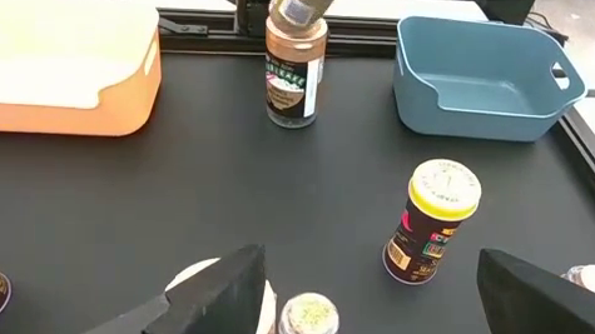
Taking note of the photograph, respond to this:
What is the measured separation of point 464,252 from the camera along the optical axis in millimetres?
359

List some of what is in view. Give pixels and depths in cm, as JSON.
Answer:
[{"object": "tiny jar", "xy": [305, 330], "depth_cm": 25.0}, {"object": "yellow-lidded jar", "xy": [429, 219], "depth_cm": 27.2}]

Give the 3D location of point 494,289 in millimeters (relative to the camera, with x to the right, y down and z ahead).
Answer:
(47, 29, 91)

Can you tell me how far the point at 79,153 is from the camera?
0.420 metres

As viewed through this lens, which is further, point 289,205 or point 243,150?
point 243,150

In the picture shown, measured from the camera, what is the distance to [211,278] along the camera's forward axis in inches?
3.22

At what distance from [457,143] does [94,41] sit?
0.430m

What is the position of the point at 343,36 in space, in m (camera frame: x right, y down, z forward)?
(0.065, -0.179, 0.566)

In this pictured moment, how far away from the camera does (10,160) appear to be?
0.410 meters

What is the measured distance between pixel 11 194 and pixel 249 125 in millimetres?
226

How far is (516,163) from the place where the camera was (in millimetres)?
439

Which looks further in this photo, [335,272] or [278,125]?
[278,125]

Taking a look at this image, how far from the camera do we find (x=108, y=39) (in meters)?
0.485

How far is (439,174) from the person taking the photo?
278mm

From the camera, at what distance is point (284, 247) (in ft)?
1.171

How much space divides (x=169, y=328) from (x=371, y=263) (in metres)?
0.305

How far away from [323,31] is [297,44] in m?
0.029

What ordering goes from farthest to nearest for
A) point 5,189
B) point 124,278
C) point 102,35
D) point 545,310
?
point 102,35 → point 5,189 → point 124,278 → point 545,310
